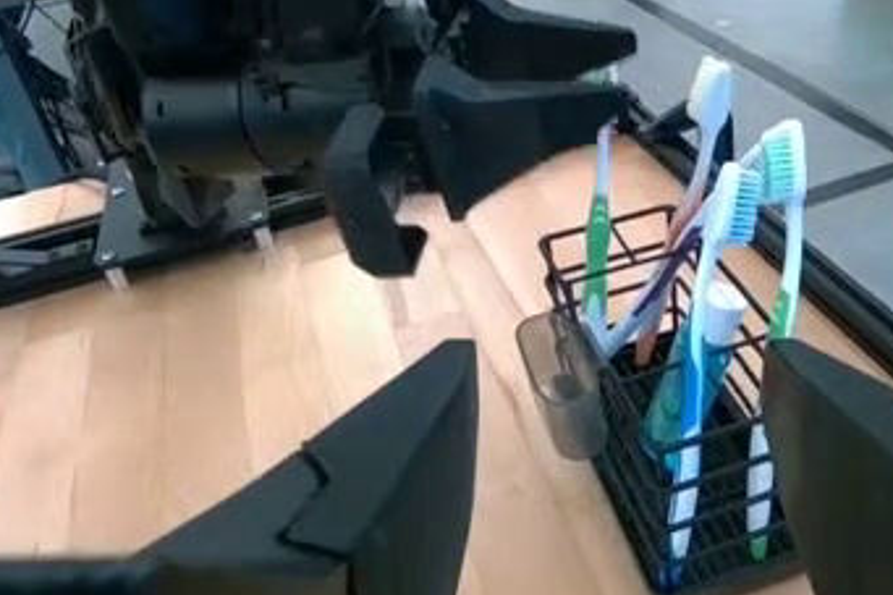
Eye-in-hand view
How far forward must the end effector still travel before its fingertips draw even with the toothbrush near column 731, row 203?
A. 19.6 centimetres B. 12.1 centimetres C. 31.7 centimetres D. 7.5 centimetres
A
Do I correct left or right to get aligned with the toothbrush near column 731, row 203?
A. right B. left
A
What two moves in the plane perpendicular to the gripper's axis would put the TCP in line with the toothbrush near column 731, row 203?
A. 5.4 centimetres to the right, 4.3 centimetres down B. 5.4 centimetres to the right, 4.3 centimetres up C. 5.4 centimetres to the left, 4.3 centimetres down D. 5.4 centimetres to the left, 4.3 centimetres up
A
